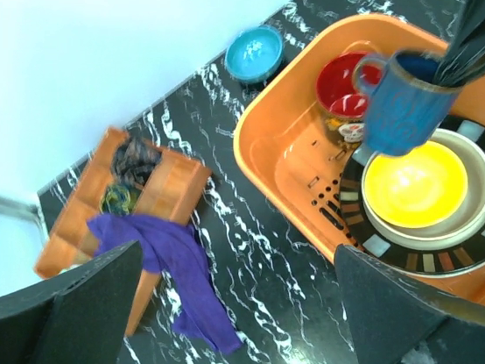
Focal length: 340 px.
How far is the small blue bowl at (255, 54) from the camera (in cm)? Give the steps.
Physical size ≈ 11.8 cm
Edges: (234, 76), (278, 31)
Apparent size = √((278 - 234)² + (76 - 31)²) = 63 px
Depth = focal length · physical size / apparent size = 340 · 11.8 / 63 = 63.7 cm
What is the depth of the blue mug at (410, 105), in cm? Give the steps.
Physical size ≈ 8.4 cm
Edges: (401, 51), (417, 146)
Apparent size = √((417 - 401)² + (146 - 51)²) = 96 px
Depth = focal length · physical size / apparent size = 340 · 8.4 / 96 = 29.8 cm
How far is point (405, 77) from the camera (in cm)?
26.5
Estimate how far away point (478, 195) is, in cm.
39.2
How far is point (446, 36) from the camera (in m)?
0.575
